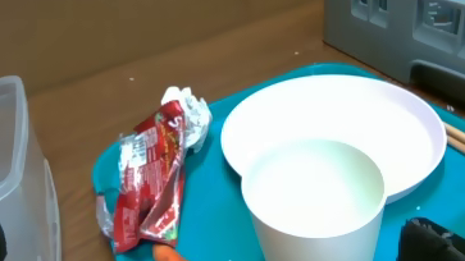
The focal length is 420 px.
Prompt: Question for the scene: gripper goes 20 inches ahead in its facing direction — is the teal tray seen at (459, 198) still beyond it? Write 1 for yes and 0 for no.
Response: 0

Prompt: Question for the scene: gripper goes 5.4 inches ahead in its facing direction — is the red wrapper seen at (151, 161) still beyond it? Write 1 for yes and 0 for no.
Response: 1

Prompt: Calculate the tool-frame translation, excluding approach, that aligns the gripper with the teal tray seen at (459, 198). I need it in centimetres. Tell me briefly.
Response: The gripper should go 18.9 centimetres right and 13.5 centimetres down.

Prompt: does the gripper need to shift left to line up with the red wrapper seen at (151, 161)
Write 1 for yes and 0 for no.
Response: 1

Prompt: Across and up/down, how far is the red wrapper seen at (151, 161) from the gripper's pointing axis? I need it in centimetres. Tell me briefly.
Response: You'd move 4.5 centimetres left and 15.0 centimetres down.

